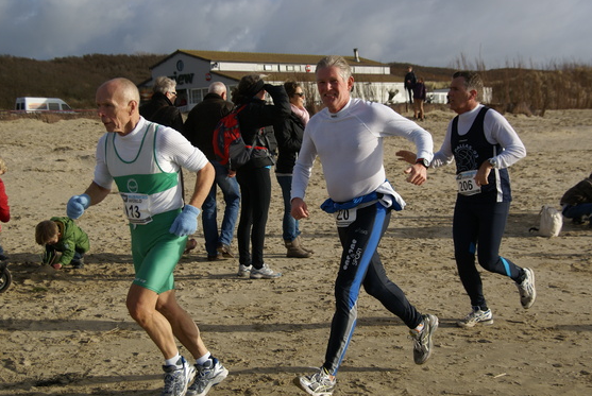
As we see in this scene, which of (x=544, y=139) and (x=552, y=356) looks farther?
(x=544, y=139)

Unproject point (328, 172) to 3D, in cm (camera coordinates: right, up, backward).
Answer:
(22, 17, -433)

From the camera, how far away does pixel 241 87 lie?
689 cm

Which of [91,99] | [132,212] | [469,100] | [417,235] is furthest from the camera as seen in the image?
[91,99]

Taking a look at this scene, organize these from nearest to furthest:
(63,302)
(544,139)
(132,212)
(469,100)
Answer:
(132,212), (469,100), (63,302), (544,139)

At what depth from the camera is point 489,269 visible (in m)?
5.34

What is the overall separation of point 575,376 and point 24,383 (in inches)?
148

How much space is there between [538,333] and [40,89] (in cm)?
7790

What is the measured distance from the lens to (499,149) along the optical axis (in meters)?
5.22

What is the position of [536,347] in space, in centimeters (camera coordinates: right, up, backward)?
(183, -114, -496)

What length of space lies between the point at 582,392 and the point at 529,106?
26224 mm

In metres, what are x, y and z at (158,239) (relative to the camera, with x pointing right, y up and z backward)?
(-0.85, -0.26, -4.05)

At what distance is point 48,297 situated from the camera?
6.71m

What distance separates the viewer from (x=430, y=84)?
58.8 m

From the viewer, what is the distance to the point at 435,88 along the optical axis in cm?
5434

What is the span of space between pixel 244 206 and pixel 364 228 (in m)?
3.11

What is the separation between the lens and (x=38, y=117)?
2324cm

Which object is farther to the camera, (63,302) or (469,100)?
(63,302)

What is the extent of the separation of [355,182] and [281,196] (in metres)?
8.26

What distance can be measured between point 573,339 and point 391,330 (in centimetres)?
142

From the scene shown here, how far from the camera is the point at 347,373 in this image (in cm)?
455

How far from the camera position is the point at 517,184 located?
1353 centimetres
